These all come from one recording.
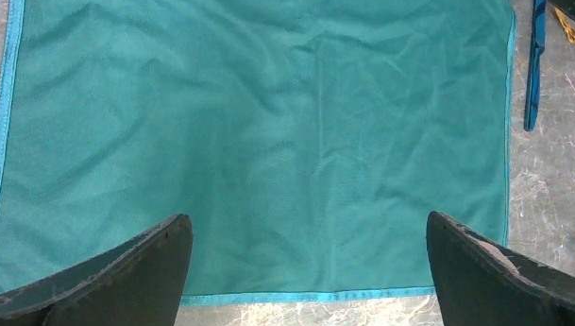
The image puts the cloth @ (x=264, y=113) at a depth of 35.1 cm.
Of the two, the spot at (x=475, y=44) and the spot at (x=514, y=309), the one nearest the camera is the spot at (x=514, y=309).
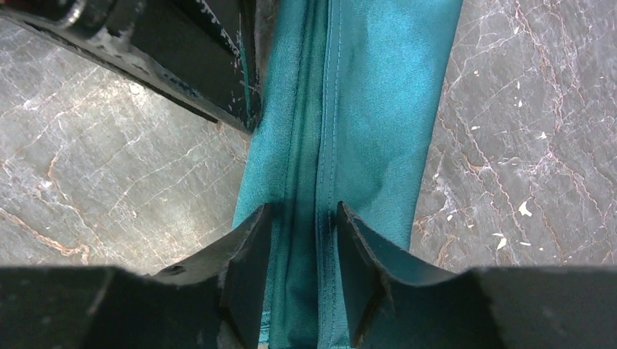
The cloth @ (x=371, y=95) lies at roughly 15.3 cm from the camera.
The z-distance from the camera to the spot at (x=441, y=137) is 17.6 cm.
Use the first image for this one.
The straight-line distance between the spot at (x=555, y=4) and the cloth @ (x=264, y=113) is 37.8 cm.
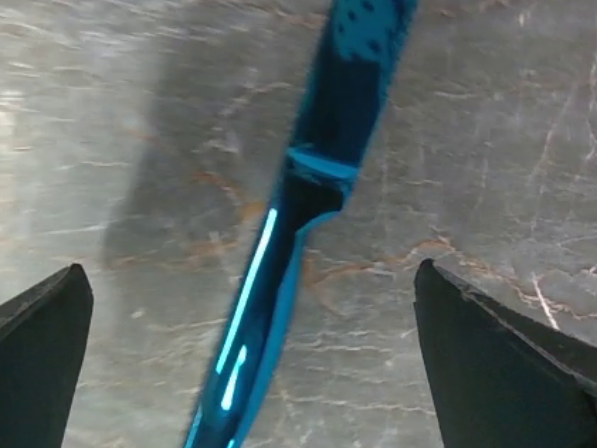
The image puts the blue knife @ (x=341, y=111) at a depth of 15.2 cm.
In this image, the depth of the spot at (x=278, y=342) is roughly 17.2 cm.
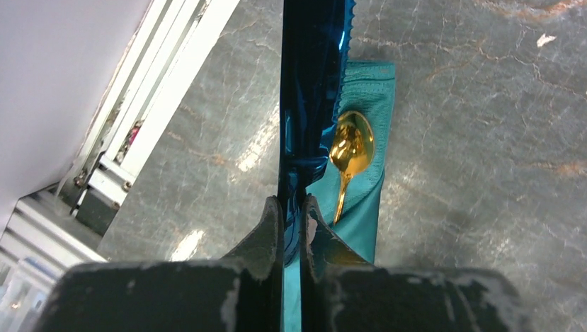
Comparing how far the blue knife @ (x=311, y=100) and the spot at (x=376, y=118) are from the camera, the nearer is the blue knife @ (x=311, y=100).
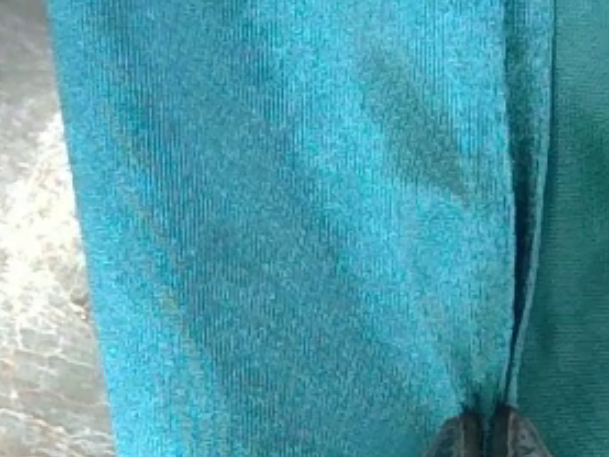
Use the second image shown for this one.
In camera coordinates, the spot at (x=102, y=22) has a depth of 6.1 cm.
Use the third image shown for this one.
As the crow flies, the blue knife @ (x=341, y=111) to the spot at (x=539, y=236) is 6.5 cm.
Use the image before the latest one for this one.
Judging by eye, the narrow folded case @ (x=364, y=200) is 23.8 cm from the camera.
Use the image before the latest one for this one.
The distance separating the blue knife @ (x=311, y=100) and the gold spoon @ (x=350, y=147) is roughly 11.5 cm.
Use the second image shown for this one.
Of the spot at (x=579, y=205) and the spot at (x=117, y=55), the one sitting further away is the spot at (x=579, y=205).
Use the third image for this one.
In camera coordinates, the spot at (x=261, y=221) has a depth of 16.1 cm.
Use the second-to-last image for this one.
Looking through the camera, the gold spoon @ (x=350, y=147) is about 21.5 cm away.
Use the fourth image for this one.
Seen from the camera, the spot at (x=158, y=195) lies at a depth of 28.2 cm.
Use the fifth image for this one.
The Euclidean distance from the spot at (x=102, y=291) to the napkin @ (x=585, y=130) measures 7.9 cm.
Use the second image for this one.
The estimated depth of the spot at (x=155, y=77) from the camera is 8.4 cm.
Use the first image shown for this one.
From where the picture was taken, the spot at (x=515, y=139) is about 45.7 cm away.
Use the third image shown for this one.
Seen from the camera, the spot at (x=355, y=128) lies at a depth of 15.4 cm.
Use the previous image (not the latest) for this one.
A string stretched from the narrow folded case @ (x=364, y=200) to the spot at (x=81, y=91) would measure 27.2 cm.
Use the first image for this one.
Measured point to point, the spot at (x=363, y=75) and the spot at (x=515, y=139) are 21.2 cm apart.
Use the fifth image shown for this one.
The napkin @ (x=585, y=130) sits 14.3 cm from the camera.
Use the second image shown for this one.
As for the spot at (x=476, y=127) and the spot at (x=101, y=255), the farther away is the spot at (x=476, y=127).
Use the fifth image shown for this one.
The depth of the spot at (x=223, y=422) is 15.6 cm.
